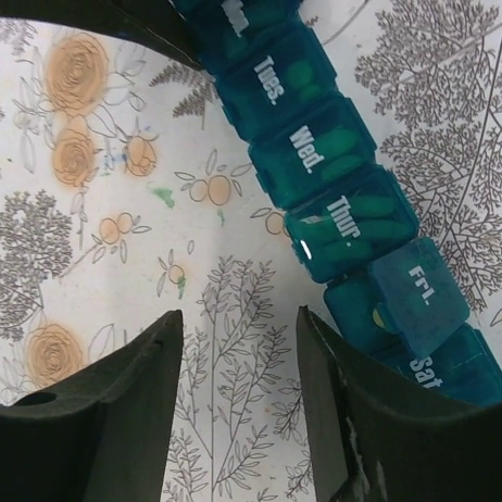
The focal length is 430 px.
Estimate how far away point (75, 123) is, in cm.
21.1
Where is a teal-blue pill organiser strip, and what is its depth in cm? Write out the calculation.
Pixel: (397, 304)
Opposite edges: (288, 228), (389, 172)
Apparent size = sqrt((389 - 288)^2 + (228 - 172)^2) = 115 px
Actual size ≈ 3.8 cm
Depth = focal length * actual size / apparent size = 430 * 3.8 / 115 = 14.2 cm
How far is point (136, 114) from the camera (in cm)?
19.8
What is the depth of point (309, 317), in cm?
13.5
